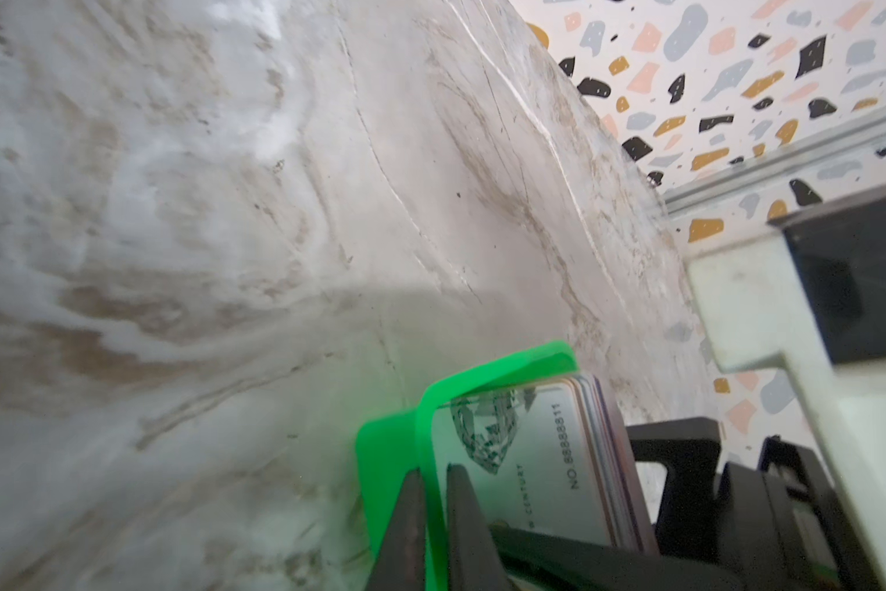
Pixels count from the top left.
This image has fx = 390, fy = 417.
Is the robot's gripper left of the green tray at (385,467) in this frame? No.
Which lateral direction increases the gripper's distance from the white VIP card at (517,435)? left
